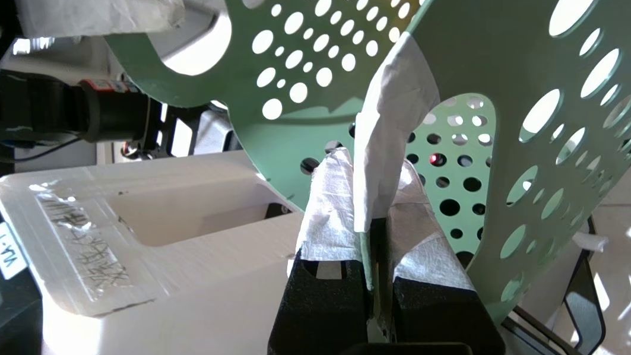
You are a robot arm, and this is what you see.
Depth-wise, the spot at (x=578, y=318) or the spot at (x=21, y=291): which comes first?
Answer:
the spot at (x=21, y=291)
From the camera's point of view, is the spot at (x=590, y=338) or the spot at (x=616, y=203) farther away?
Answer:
the spot at (x=616, y=203)
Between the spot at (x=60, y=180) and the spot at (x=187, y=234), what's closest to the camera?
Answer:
the spot at (x=60, y=180)
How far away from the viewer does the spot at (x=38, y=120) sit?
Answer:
49.7cm
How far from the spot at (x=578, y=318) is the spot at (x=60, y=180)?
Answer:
57.5cm
